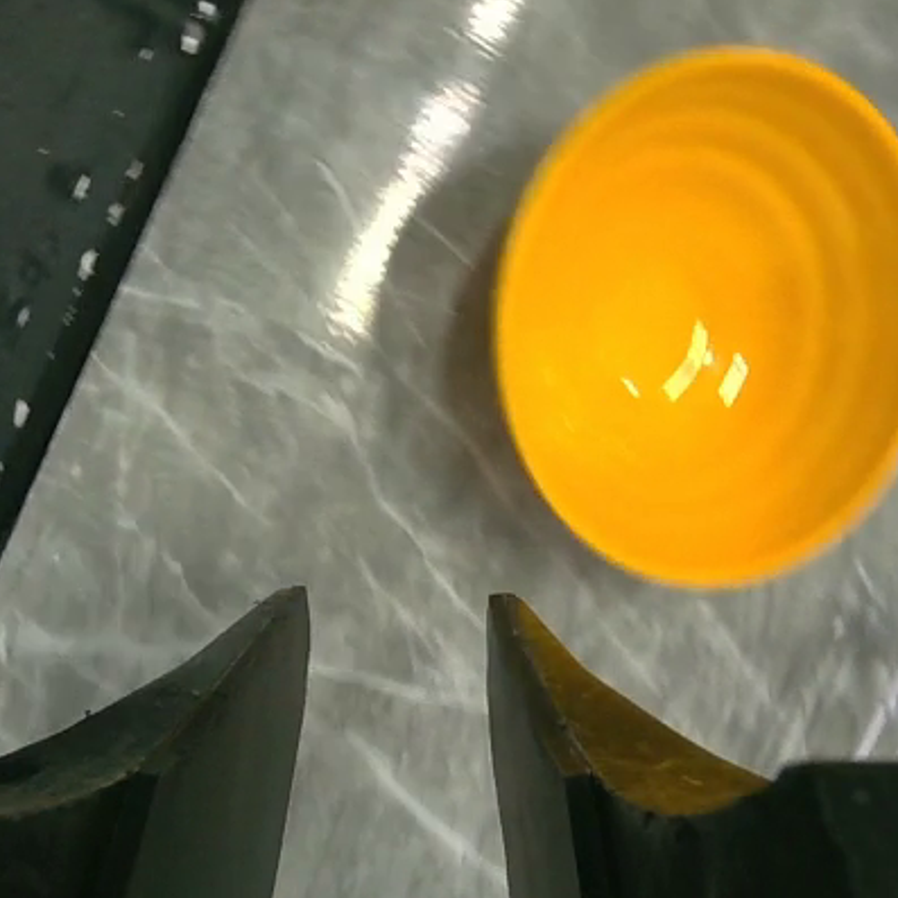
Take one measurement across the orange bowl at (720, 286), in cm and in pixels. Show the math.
Physical span ≈ 12.6 cm
Edges: (720, 48), (720, 584)
Apparent span = 584 - 48 = 536 px
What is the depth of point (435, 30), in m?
0.225
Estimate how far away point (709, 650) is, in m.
0.290
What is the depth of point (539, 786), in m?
0.082
